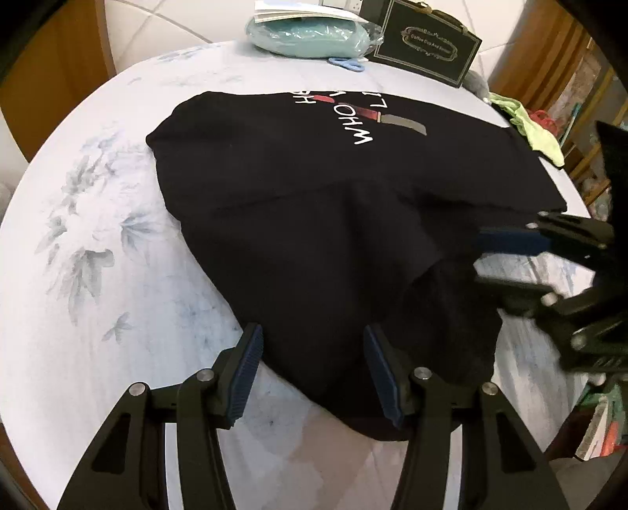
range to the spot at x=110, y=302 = 4.7 inches.
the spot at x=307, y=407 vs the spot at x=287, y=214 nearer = The spot at x=307, y=407.
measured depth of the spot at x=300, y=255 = 5.3 inches.
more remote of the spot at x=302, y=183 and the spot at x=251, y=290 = The spot at x=302, y=183.
